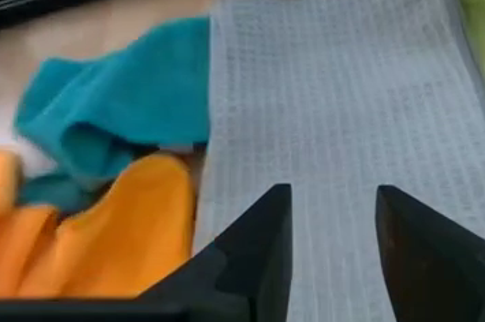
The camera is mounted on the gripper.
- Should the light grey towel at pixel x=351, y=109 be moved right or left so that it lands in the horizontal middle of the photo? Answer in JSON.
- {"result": "left"}
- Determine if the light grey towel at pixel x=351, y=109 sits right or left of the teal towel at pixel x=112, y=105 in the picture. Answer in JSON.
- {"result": "right"}
